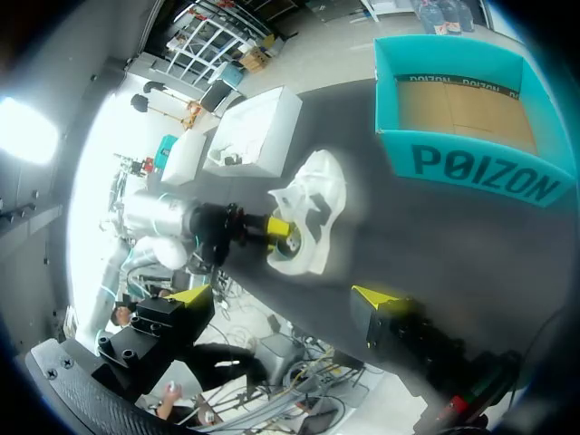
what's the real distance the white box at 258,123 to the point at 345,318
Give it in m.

0.665 metres.

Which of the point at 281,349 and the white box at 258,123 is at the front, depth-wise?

The white box at 258,123.

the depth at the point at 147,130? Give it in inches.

121.2 inches.

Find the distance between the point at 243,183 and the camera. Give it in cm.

68.5 centimetres.

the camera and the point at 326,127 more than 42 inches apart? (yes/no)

No.

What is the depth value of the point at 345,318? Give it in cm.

35.4 centimetres.

